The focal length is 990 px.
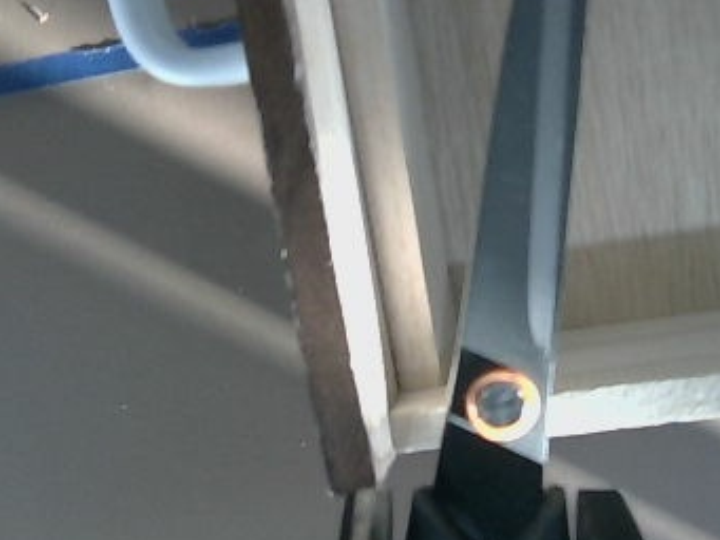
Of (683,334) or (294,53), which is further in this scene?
(683,334)

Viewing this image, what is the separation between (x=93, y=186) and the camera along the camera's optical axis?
348 millimetres

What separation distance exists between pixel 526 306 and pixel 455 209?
0.320 feet

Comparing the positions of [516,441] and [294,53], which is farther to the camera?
[294,53]

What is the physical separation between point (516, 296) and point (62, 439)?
0.270 metres

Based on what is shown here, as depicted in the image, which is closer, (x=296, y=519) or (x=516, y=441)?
(x=516, y=441)

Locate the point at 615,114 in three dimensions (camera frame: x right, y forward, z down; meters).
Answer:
(0.057, 0.219, -0.035)

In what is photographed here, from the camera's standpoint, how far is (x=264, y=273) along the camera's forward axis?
0.349 metres

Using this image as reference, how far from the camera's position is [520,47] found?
0.132 metres

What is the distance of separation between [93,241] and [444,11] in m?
0.176

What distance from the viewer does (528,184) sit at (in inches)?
5.27

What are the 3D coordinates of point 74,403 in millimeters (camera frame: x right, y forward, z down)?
(-103, 362, 49)

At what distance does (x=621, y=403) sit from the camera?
0.604 feet

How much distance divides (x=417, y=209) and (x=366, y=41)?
36mm

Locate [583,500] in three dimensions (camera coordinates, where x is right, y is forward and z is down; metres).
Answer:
(0.033, 0.145, 0.035)

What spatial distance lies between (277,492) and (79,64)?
0.544 feet

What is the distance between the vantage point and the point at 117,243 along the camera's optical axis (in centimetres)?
35.1

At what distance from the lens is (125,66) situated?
33.9 centimetres

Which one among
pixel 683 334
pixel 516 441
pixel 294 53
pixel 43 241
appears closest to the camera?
pixel 516 441

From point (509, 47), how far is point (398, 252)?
7.5 cm

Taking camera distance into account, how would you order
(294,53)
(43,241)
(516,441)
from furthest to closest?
(43,241) > (294,53) > (516,441)

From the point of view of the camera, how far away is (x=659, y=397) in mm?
182

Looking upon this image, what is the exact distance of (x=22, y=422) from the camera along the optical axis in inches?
14.37
